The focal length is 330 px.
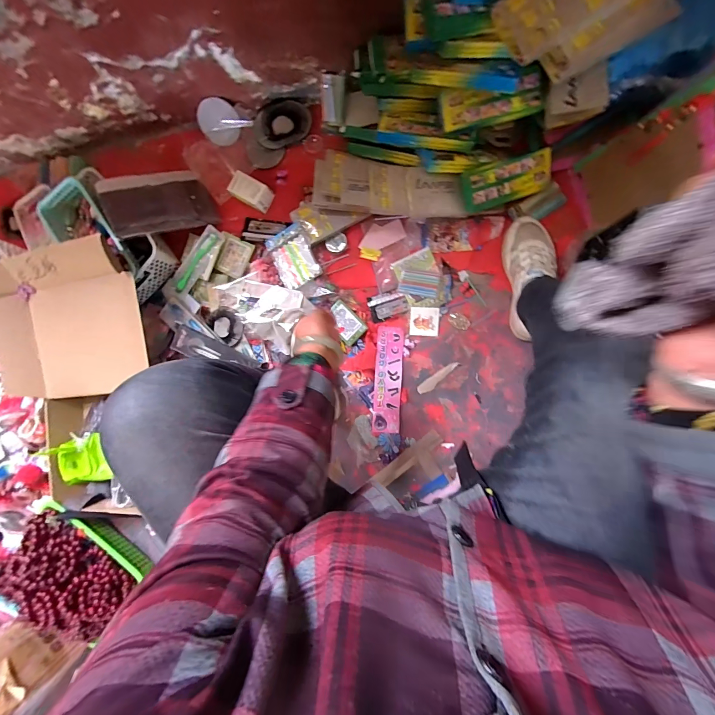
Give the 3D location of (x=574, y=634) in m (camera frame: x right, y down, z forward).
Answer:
(0.115, 0.147, 0.174)

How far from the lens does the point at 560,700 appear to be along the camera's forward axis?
0.476ft

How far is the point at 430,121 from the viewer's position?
25.05 inches

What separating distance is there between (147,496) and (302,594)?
209mm

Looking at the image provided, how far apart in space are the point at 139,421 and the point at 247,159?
0.72 m

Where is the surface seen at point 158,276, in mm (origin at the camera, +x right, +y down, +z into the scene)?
(-477, -195, 781)

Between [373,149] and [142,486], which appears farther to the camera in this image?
[373,149]

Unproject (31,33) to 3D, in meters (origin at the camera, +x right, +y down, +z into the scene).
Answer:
(-0.561, -0.559, 0.562)

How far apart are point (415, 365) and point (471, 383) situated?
0.416 feet

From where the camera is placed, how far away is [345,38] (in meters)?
0.64

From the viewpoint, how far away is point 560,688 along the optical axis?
148 millimetres

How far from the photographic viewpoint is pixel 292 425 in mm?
340

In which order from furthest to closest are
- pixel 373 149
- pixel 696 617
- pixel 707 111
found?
1. pixel 373 149
2. pixel 707 111
3. pixel 696 617

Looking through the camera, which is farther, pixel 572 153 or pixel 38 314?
pixel 38 314

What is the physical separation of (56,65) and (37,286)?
450 mm

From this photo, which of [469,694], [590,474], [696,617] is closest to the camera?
[469,694]

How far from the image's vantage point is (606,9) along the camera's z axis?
1.613ft

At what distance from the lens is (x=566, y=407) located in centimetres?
30.0

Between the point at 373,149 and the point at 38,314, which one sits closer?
the point at 373,149

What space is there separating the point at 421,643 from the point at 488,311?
64.2cm

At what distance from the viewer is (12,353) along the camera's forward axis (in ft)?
2.67

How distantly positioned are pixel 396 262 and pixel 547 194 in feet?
1.09

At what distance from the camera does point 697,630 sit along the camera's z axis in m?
0.19
